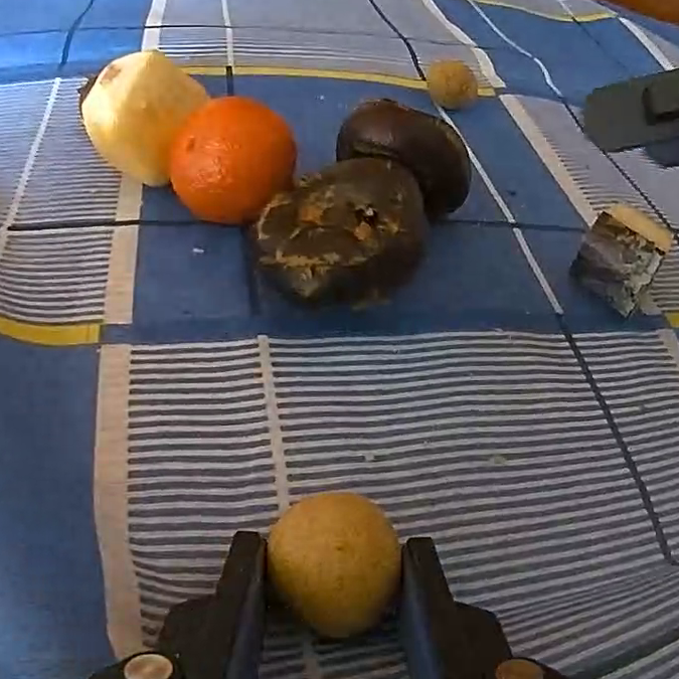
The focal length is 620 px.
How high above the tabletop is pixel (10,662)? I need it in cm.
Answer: 2.0 centimeters
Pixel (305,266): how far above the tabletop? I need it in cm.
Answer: 2.0 centimeters
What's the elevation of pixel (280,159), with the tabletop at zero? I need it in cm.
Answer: 2.1 centimeters
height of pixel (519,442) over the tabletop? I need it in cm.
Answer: 0.0 centimeters
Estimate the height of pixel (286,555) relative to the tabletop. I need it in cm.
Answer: 1.9 centimeters
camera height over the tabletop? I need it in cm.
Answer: 12.4 centimeters
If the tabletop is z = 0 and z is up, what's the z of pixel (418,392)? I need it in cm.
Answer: 0.0 centimeters
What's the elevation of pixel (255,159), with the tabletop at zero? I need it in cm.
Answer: 2.3 centimeters
